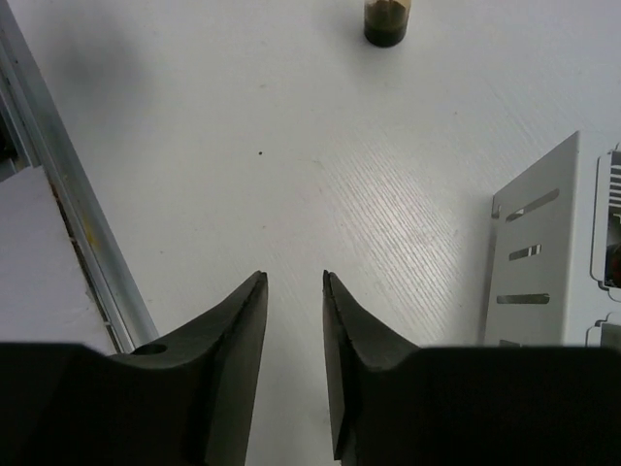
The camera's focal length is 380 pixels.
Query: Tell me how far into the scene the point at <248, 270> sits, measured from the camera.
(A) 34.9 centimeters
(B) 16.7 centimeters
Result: A
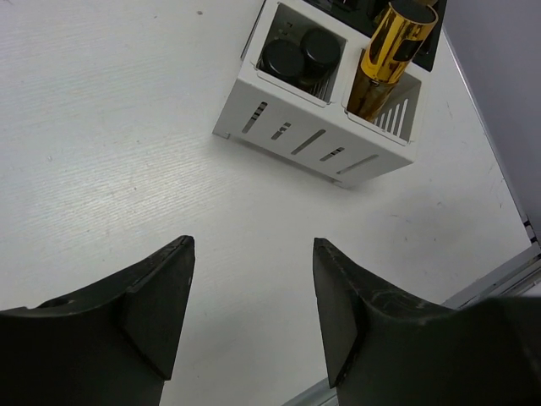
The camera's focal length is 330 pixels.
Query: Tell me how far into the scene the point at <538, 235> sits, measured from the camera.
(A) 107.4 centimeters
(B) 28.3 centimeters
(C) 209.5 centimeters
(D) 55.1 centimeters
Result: D
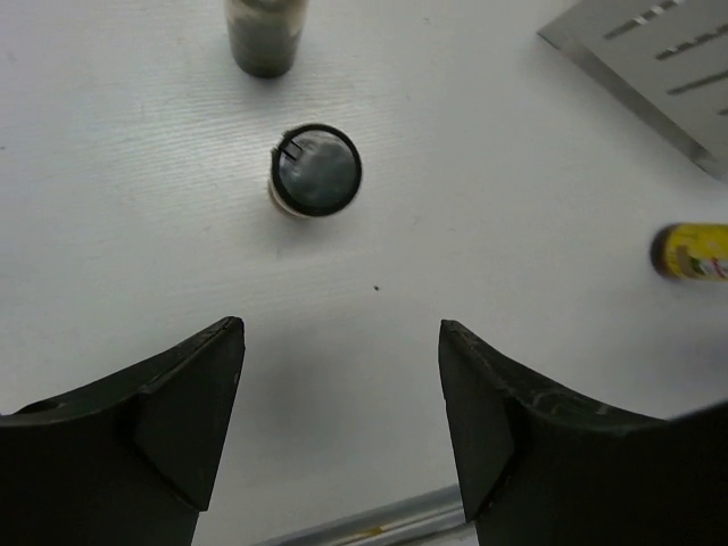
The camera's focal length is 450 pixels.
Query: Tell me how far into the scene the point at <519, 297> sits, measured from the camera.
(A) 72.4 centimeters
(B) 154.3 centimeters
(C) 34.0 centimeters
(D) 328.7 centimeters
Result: C
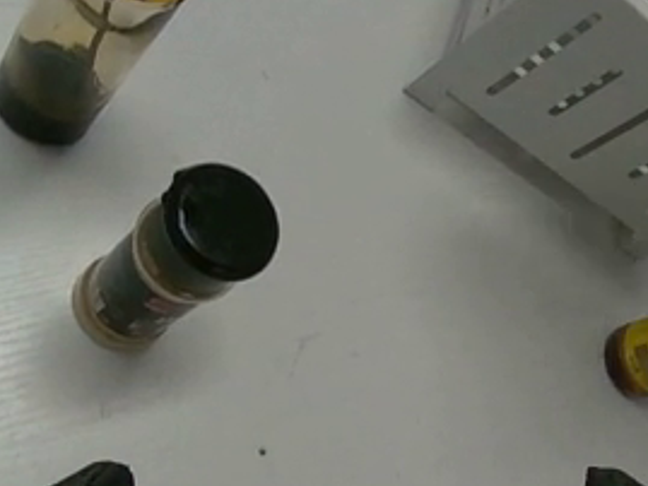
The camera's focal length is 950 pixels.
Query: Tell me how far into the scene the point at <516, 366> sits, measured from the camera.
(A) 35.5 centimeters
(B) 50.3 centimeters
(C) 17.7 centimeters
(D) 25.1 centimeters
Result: B
